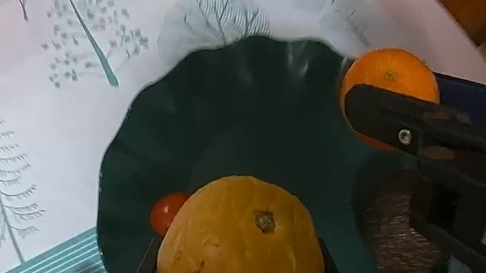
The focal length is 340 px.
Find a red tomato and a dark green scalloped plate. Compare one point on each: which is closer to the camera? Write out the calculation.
Red tomato: at (163, 212), depth ≈ 18.0 cm
Dark green scalloped plate: at (251, 106), depth ≈ 22.9 cm
Compare the depths: 18.0 < 22.9
Closer to the camera: red tomato
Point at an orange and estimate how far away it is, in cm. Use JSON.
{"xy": [393, 69], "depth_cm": 11.7}
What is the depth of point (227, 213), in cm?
8.5
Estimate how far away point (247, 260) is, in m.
0.08
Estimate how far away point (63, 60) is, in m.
0.23
